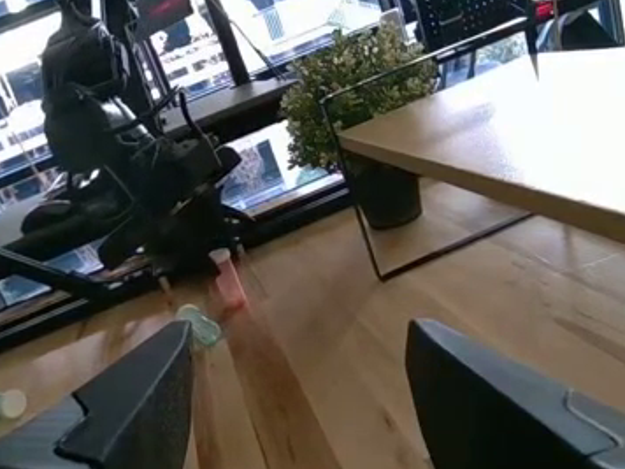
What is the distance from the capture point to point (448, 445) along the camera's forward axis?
91 mm

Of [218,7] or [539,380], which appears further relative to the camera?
[218,7]

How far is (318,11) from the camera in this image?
12.186 feet

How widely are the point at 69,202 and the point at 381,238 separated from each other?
0.779 metres

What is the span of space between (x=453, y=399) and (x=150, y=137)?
0.519m

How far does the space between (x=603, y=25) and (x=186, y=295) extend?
367.1 cm

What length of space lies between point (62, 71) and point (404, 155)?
1.080 ft

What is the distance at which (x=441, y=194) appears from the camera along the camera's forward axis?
0.706 meters

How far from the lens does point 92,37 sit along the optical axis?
1.678 feet

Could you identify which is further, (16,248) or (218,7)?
(218,7)

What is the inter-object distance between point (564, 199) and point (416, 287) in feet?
0.931

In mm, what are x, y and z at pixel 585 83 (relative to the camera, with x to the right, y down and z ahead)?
(171, -95, 380)

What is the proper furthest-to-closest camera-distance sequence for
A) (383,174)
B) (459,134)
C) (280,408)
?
(383,174), (280,408), (459,134)

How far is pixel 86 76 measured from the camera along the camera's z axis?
509 mm

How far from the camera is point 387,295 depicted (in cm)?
51.7

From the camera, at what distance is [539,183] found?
0.255 meters

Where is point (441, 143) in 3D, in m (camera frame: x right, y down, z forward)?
(0.078, -0.056, 0.362)

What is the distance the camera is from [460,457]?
0.087 m

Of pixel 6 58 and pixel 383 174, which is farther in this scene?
pixel 6 58

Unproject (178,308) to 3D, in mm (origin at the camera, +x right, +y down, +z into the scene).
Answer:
(-154, 84, 640)

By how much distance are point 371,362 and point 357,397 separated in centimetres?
3.9

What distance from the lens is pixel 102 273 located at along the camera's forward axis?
2.486 ft

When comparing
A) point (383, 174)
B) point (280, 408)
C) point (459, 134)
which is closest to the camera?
point (459, 134)
